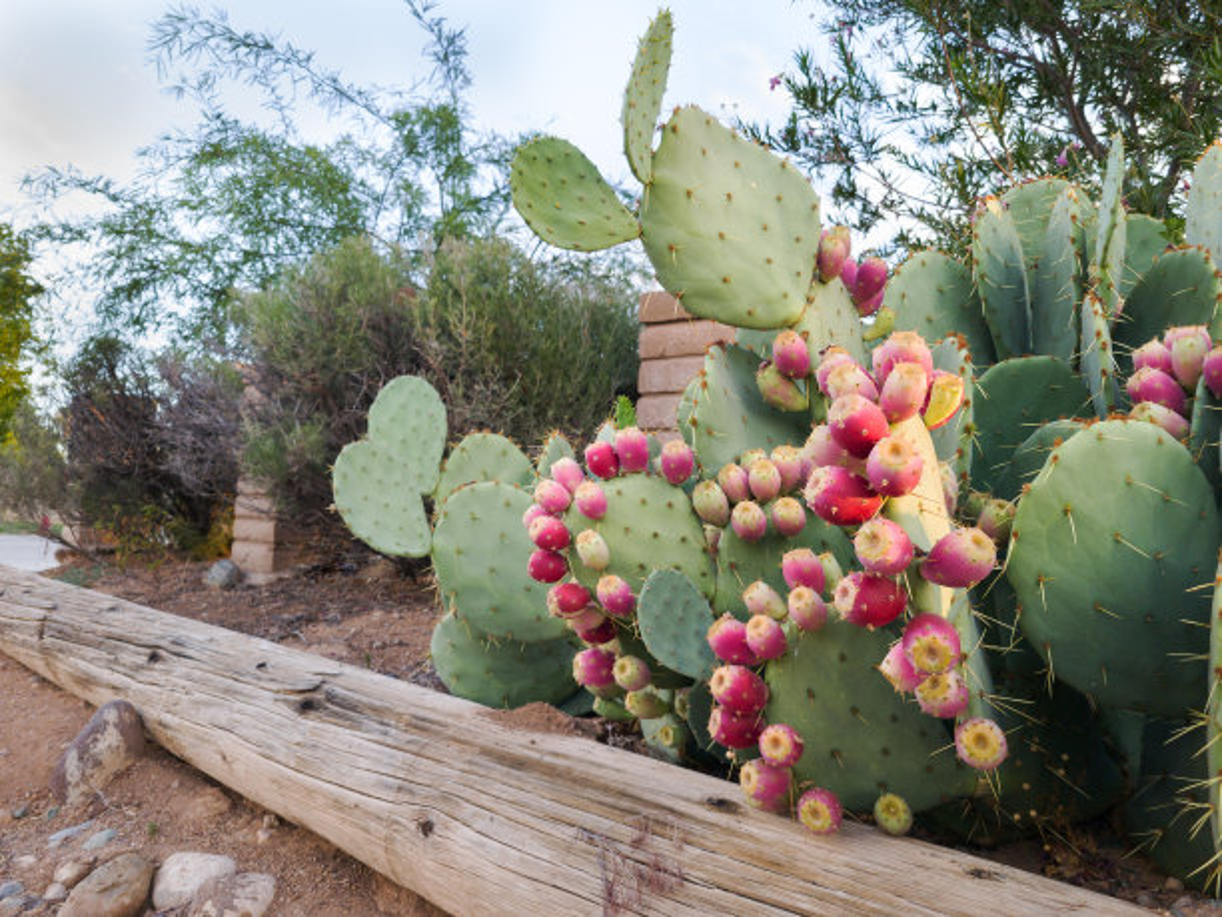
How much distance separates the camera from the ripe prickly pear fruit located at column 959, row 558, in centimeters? roughly 82.5 cm
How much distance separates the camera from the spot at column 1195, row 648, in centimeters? roughly 87.1 cm
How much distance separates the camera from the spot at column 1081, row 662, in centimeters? roughly 89.2 cm
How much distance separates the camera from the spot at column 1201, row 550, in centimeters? roughly 86.2 cm
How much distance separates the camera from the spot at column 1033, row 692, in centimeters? roughly 102.6 cm
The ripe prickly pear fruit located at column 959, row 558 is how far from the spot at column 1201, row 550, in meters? roughly 0.196 m
